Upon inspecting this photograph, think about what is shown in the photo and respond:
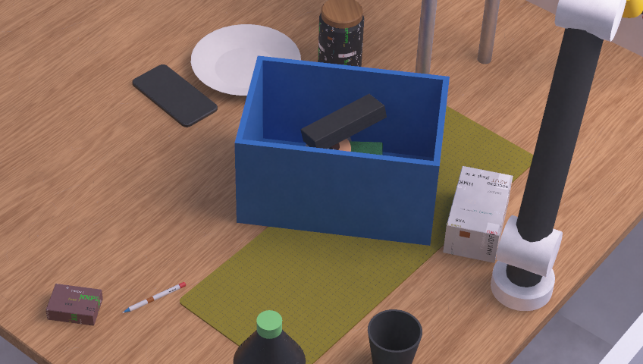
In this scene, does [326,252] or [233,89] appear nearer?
[326,252]

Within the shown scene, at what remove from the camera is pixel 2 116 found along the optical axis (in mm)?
2355

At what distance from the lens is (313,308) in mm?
2077

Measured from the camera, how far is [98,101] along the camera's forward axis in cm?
238.7

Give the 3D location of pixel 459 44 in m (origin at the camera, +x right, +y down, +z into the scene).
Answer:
(0.244, -0.244, 2.517)

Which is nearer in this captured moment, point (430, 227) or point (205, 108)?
point (430, 227)

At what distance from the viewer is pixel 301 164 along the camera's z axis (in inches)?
82.13

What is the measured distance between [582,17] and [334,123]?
0.463 metres

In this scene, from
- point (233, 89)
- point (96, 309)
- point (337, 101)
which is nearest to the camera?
point (96, 309)

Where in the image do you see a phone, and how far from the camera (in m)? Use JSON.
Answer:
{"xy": [174, 95], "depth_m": 2.389}

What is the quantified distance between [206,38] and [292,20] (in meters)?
0.170

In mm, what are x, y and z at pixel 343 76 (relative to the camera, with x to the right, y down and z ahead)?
(35, -163, 2208)

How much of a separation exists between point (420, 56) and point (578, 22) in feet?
1.758

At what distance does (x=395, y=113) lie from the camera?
7.369 ft

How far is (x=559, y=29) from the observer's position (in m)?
2.554

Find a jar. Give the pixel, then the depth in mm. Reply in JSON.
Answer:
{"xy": [341, 32], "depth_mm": 2357}

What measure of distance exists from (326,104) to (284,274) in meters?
0.298

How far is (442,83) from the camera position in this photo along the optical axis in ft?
7.185

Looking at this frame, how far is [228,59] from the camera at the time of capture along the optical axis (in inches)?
97.06
